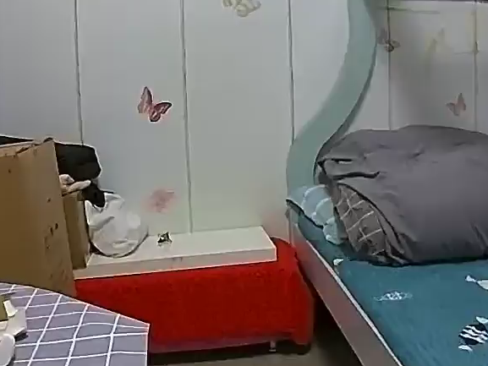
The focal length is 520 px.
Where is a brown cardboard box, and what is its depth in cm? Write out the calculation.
Pixel: (78, 235)
Edge pixels: (71, 193), (83, 267)
Apparent span = √((83 − 71)² + (267 − 193)²) = 75 px
Real span ≈ 25.1 cm
Depth = focal length × real span ÷ apparent span = 520 × 25.1 ÷ 75 = 174.0 cm
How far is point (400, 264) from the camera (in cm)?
138.7
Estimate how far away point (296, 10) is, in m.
1.823
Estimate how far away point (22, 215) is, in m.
1.233
